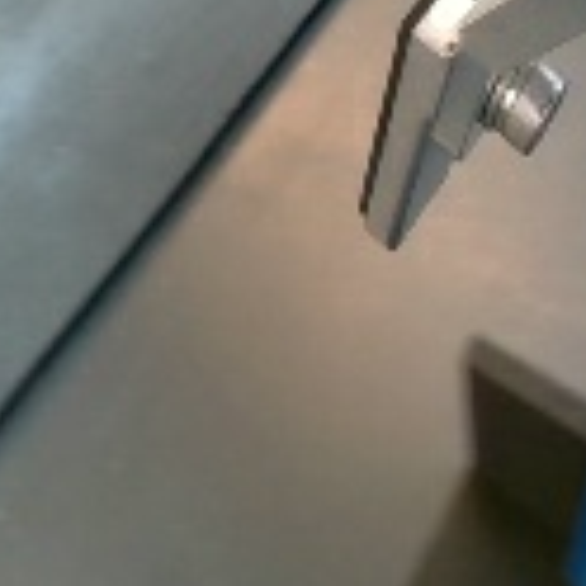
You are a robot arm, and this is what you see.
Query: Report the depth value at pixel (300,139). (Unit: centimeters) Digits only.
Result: 31.7
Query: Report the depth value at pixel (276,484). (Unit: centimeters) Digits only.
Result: 24.6
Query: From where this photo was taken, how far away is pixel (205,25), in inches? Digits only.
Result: 12.8
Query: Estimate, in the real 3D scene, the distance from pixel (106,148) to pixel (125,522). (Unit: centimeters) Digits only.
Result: 11.6
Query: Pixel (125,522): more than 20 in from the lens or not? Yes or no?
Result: No
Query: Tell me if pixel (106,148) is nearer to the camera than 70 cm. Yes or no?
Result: Yes
